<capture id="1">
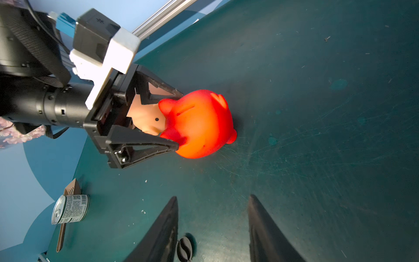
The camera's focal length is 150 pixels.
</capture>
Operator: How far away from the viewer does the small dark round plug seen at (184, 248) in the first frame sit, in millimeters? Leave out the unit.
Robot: 252
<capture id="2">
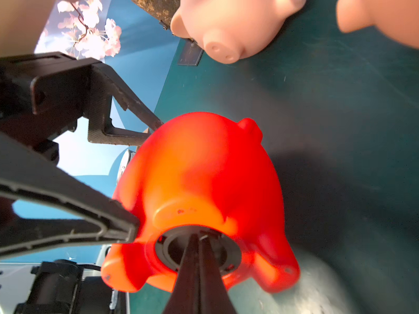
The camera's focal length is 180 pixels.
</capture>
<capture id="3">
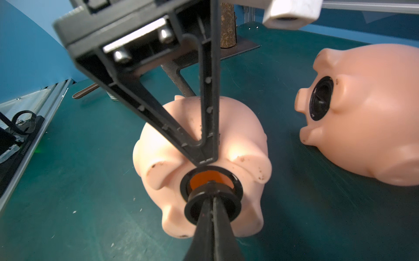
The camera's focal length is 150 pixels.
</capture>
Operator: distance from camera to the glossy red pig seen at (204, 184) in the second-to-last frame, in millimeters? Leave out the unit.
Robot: 74
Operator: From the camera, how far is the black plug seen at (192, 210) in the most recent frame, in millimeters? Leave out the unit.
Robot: 91
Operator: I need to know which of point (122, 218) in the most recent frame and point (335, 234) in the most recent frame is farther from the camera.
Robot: point (122, 218) in the most recent frame
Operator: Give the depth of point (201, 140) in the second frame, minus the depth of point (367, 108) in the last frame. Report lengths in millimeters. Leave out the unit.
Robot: -25
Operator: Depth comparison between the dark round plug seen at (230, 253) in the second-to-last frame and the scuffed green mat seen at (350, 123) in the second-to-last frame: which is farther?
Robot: scuffed green mat
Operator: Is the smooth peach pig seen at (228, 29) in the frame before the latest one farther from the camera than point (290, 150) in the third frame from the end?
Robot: No.
